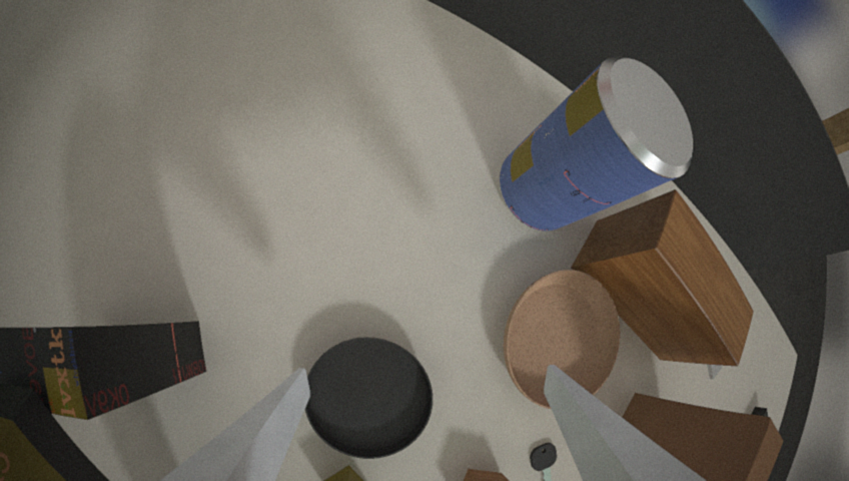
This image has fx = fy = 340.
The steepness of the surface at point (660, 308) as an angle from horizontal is 90 deg.
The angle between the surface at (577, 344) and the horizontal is 0 deg.
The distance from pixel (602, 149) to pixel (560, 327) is 13.7cm.
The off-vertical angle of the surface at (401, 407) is 90 deg.
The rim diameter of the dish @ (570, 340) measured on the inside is 9.3cm.
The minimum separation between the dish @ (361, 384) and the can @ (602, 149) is 11.4cm.
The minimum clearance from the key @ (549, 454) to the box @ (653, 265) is 11.2cm.
